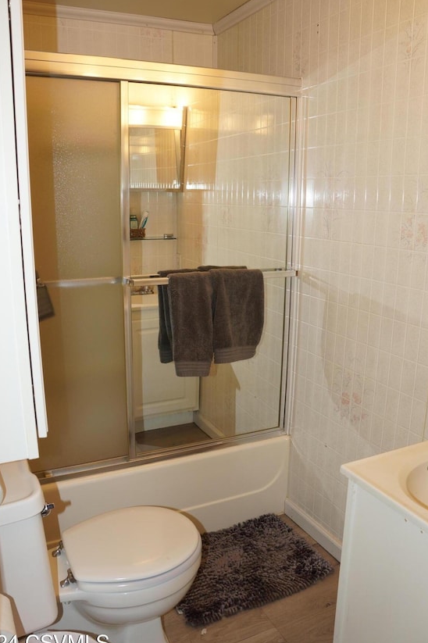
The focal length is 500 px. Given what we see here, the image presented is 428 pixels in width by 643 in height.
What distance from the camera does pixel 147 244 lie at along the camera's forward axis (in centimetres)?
197

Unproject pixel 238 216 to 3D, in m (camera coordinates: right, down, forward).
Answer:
(0.11, -0.46, 2.20)

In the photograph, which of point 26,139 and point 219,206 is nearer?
point 26,139

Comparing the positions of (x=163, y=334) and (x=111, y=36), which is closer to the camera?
(x=163, y=334)

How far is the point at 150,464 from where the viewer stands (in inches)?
81.0

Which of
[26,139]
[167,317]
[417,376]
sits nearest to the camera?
[26,139]

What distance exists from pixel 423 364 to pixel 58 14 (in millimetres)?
2259

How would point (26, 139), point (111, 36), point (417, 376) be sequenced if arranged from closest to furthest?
point (26, 139)
point (417, 376)
point (111, 36)

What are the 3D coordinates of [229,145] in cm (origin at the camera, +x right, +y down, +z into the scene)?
(6, -75, 212)

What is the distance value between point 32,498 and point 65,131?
120cm

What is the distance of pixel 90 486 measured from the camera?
6.33 ft

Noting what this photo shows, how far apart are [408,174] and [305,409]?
107 centimetres

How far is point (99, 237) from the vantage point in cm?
182

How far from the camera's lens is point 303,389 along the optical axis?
7.26ft

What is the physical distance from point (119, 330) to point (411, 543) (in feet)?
4.05

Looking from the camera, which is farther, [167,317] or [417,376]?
[167,317]

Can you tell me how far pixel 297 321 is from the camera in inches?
86.9

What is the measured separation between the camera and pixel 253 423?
2.34 metres

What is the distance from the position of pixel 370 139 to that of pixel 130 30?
1.50 metres

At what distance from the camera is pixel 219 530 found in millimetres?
2225

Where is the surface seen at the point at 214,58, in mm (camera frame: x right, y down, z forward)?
(2, -1434, 2697)

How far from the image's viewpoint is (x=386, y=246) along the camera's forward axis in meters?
1.70

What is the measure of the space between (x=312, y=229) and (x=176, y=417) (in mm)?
990
